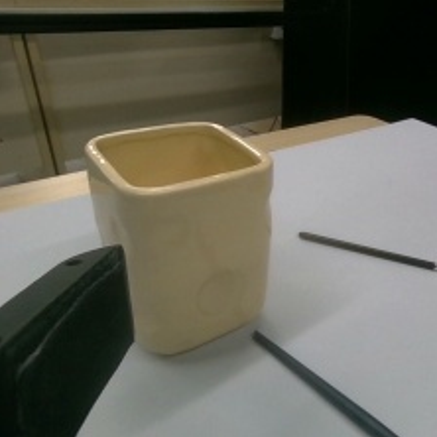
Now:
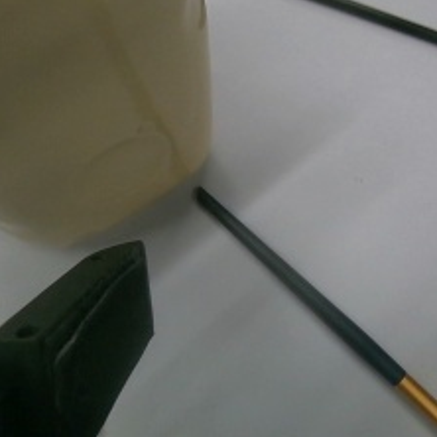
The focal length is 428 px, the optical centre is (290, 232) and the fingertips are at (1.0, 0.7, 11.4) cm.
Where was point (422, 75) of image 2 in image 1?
[397, 278]
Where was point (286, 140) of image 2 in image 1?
[312, 309]
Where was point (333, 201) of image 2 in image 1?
[346, 341]
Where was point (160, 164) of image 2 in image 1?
[227, 306]
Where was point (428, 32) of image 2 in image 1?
[399, 256]
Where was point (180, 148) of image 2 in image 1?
[243, 300]
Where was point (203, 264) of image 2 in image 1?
[255, 375]
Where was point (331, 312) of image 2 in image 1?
[347, 403]
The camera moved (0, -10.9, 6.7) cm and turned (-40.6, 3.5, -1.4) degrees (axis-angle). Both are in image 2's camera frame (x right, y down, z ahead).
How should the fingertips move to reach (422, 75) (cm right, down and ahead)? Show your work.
Match in image 1: (397, 278)
Lens distortion: small
Without the rotation = (397, 278) rotated by (40.6, -3.5, 1.4) degrees = (390, -57)
Disparity in y = -57 - 75 = -132 px
Pixels from centre = -57 - 232 = -289 px
Depth = (focal length * move down - pixels from centre * move ahead) / disparity = (428 * (-10.9) - (-289) * 6.7) / (-132) = (-4665.2 - (-1936.3)) / (-132) = -2728.9 / (-132) = 20.7 cm
Right of the camera = (x - centre x) * depth / focal length = (422 - 290) * 20.7 / 428 = 6.4 cm
Down from the camera = (y - centre y) * depth / focal length = (75 - 232) * 20.7 / 428 = -7.6 cm
Offset = (right, down, depth) - fingertips = (6.4, -7.6, 20.7) - (1.0, 0.7, 11.4) = (5.4, -8.3, 9.3) cm
Would the fingertips close on that exact spot? no
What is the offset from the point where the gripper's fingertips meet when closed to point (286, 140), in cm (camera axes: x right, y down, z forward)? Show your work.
Match in image 1: (312, 309)
Lens distortion: small
Without the rotation = (312, 309) rotated by (40.6, -3.5, 1.4) degrees = (288, -19)
Disparity in y = -19 - 140 = -159 px
Pixels from centre = -19 - 232 = -251 px
Depth = (focal length * move down - pixels from centre * move ahead) / disparity = (428 * (-10.9) - (-251) * 6.7) / (-159) = (-4665.2 - (-1681.7)) / (-159) = -2983.5 / (-159) = 18.8 cm
Right of the camera = (x - centre x) * depth / focal length = (286 - 290) * 18.8 / 428 = -0.2 cm
Down from the camera = (y - centre y) * depth / focal length = (140 - 232) * 18.8 / 428 = -4.0 cm
Offset = (right, down, depth) - fingertips = (-0.2, -4.0, 18.8) - (1.0, 0.7, 11.4) = (-1.2, -4.7, 7.4) cm
Would the fingertips close on that exact spot? no
